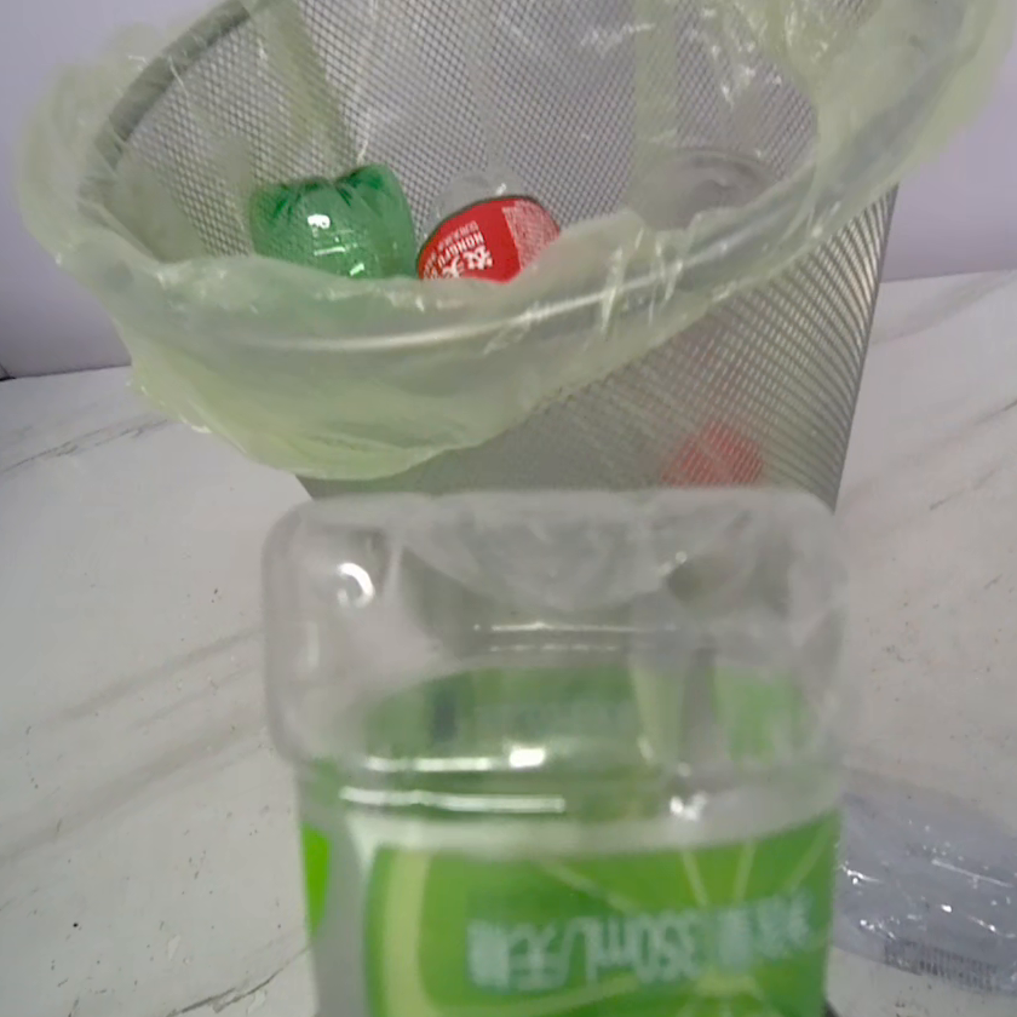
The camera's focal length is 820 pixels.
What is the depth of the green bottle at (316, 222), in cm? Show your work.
Real size ≈ 6.3 cm
Edges: (250, 225), (412, 220)
Size in pixels = sqrt((412 - 250)^2 + (225 - 220)^2) = 162 px
Depth = focal length * real size / size in pixels = 820 * 6.3 / 162 = 31.9 cm
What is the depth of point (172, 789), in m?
0.448
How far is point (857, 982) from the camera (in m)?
0.333
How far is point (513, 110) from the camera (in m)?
0.369
